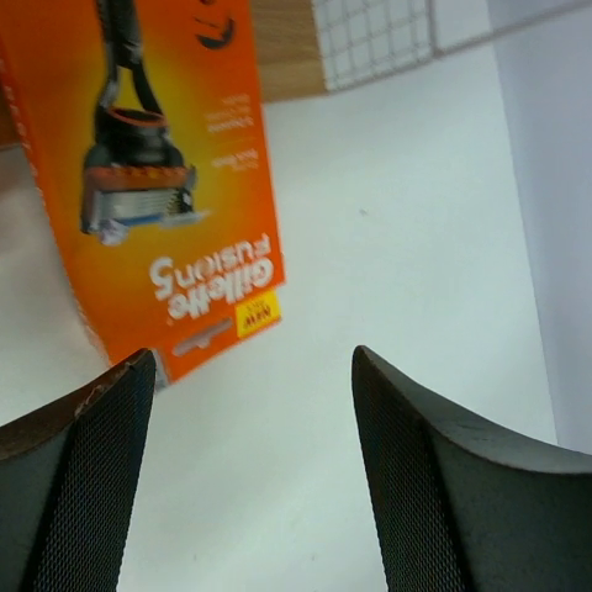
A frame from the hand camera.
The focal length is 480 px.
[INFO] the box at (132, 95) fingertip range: 11 centimetres
